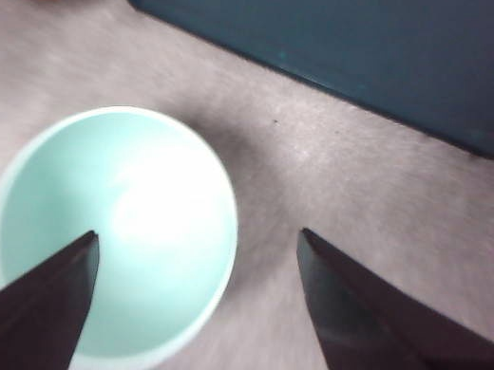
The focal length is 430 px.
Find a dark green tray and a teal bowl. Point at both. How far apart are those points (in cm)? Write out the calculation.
Dark green tray: pixel (370, 9), depth ≈ 25.2 cm
Teal bowl: pixel (123, 173), depth ≈ 25.4 cm
Offset across the image ≈ 17.4 cm
Depth offset = 25.4 - 25.2 = 0.2 cm
Total distance = √(offset across the image² + depth offset²) = √(17.4² + 0.2²) = 17.4 cm
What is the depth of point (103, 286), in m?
0.233
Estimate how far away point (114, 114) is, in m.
0.213
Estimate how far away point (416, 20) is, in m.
0.244
